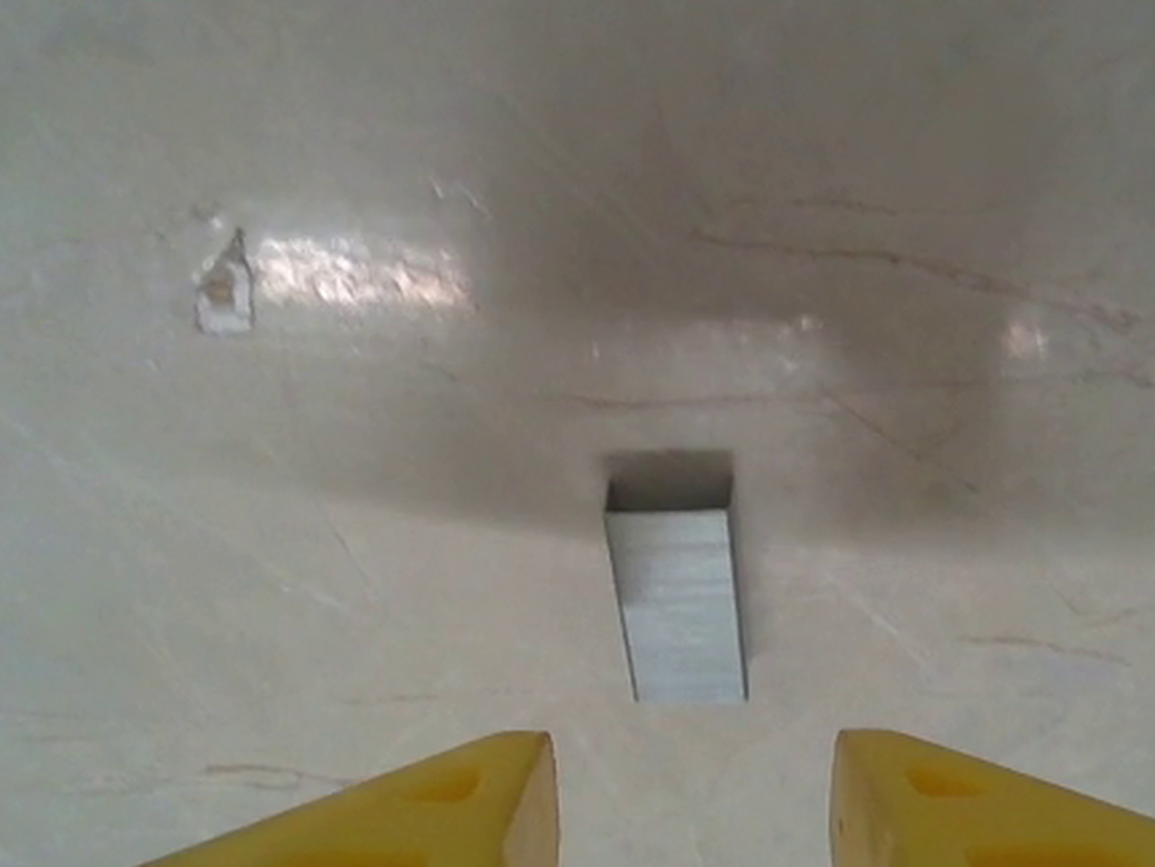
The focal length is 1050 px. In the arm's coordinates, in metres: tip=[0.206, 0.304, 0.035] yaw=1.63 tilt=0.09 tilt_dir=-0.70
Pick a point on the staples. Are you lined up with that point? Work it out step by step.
Staples: pixel (680, 603)
Where the gripper would land: (701, 608)
Gap right in the image ~ -0.002 m
Gap up in the image ~ 0.000 m
Image right, in the arm's axes = (cos(yaw), sin(yaw)) = (cos(1.63), sin(1.63)) = (-0.059, 0.998)
Image up, in the arm's axes = (-sin(yaw), cos(yaw)) = (-0.998, -0.059)
Move = gap right * image right + gap up * image up = -0.002 * (-0.059, 0.998) + 0.000 * (-0.998, -0.059) = (0.000, -0.002) m
New position = tip + move = (0.206, 0.304) + (0.000, -0.002) = (0.206, 0.302) m
Length of the move = sqrt(0.000**2 + (-0.002)**2) = 0.002 m
Lined up (within 0.02 m)? 0.002 < 0.02, so yes
